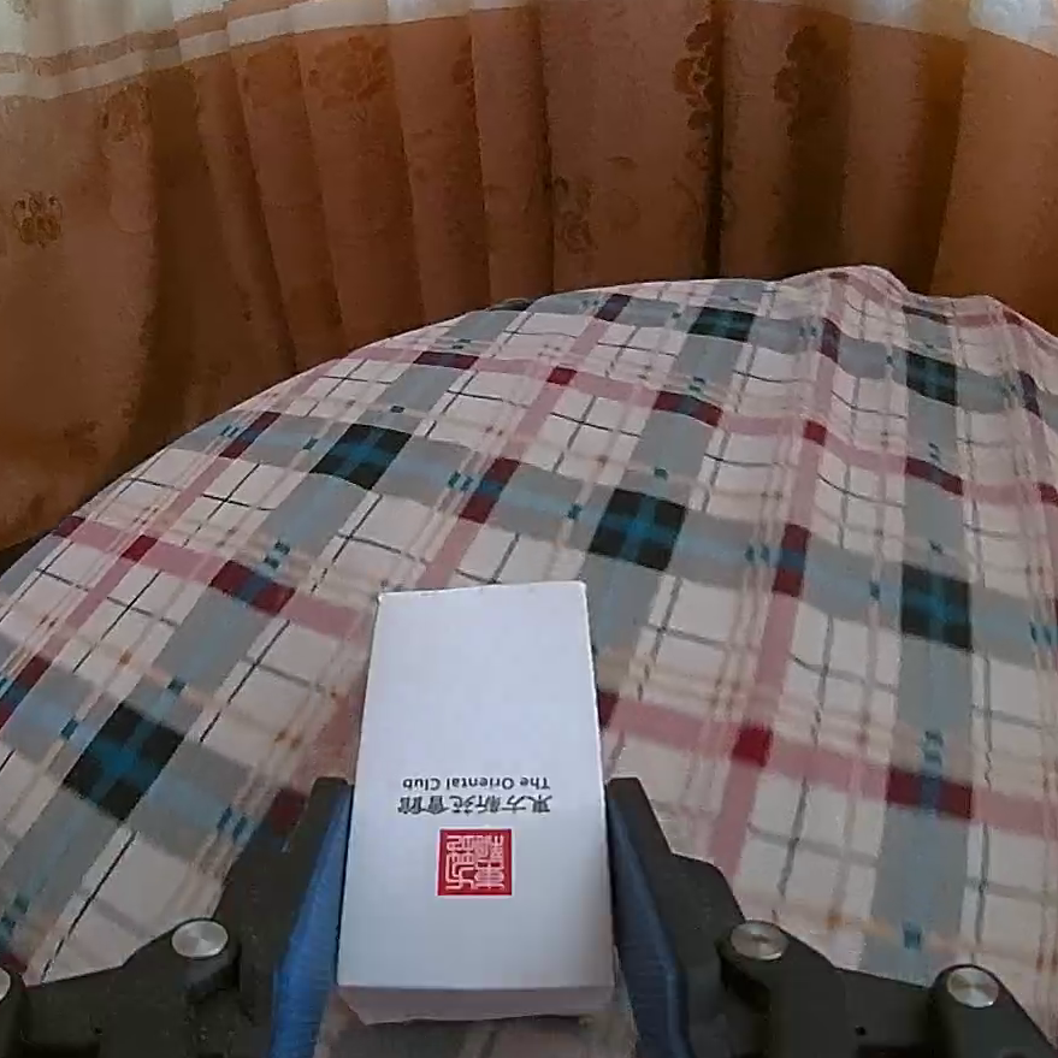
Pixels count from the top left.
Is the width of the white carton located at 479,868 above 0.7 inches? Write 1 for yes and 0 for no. 1
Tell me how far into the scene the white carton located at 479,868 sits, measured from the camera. 0.104 meters from the camera.
